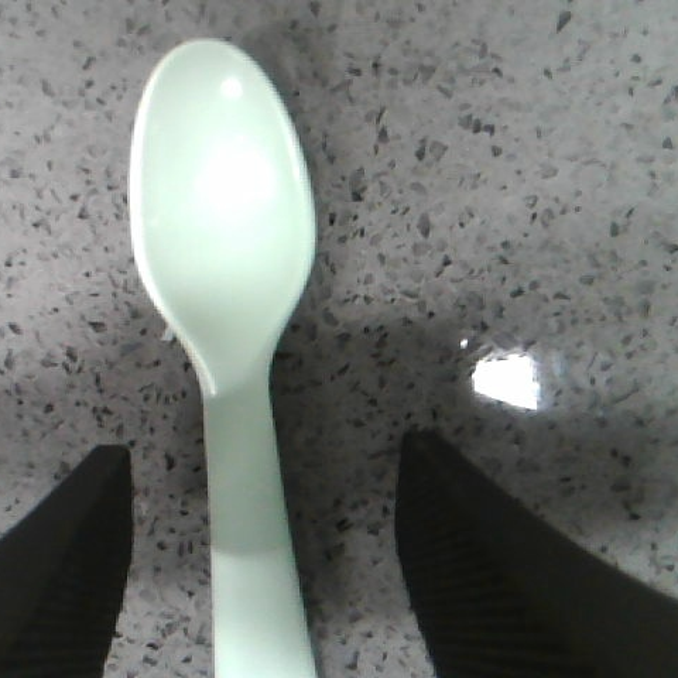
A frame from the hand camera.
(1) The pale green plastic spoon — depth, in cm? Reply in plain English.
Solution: 12 centimetres.
